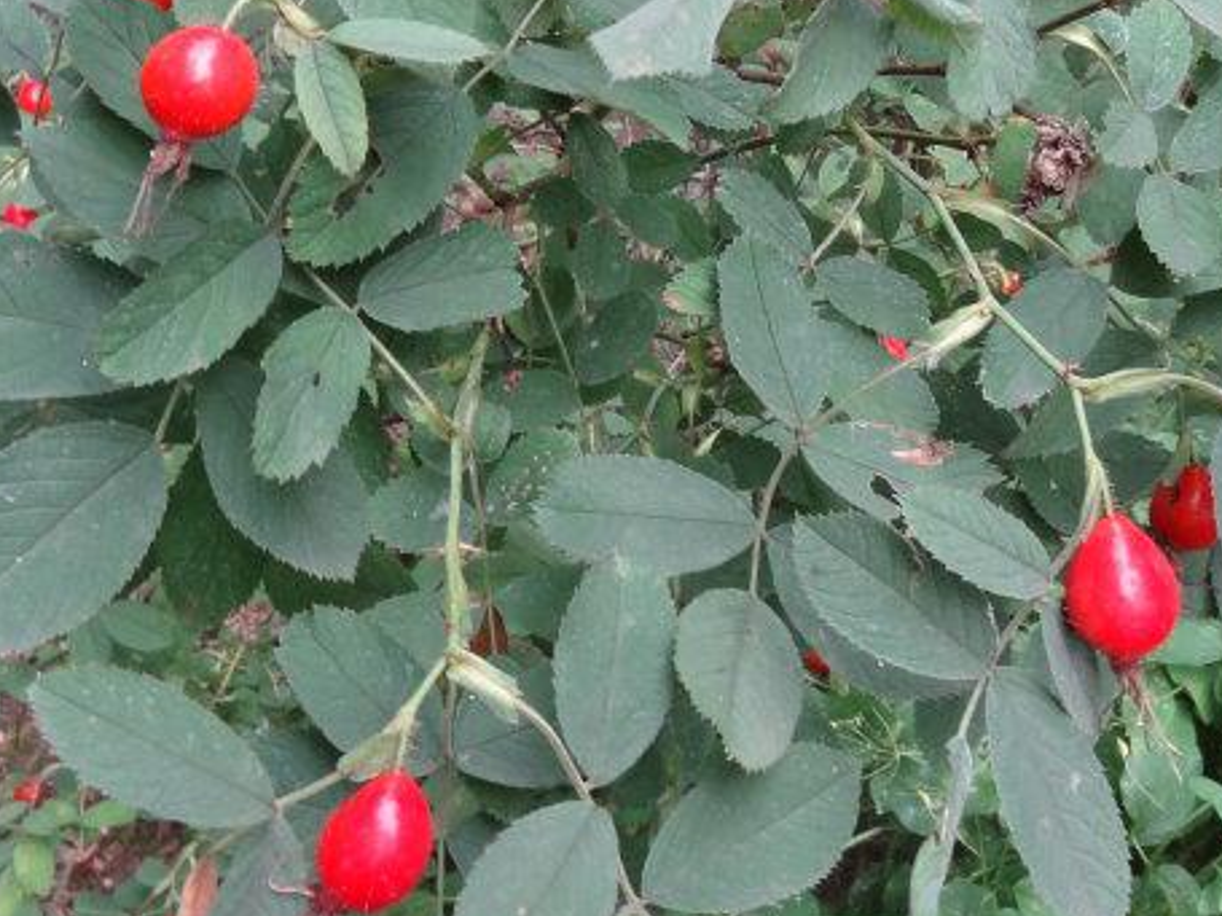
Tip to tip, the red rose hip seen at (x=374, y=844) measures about 2.0 centimeters.
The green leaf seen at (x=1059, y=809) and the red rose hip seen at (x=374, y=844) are 9.4 centimeters apart.
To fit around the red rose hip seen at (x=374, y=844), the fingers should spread 1.4 centimeters.
